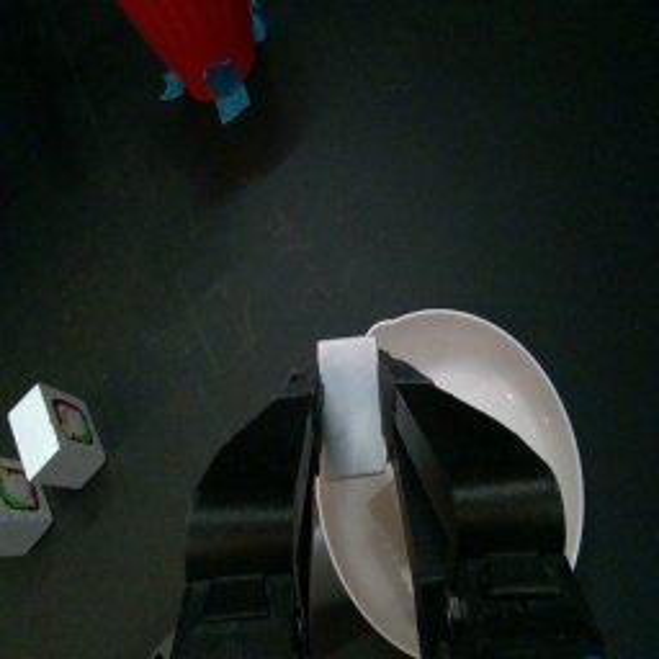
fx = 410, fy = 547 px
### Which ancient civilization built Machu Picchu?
The Inca built Machu Picchu in the 15th century.

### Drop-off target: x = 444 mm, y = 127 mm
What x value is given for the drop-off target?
444 mm

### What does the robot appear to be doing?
Placing a block in a dish

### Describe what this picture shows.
A black gripper holds a white block over a pale bowl-like dish on a dark surface, with two more white blocks to the left and a red object with blue tape at the top.

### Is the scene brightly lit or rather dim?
It is rather dim, with a dark surface filling much of the view.

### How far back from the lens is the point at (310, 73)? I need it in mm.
roughly 309 mm

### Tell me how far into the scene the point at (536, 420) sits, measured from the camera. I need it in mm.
roughly 196 mm

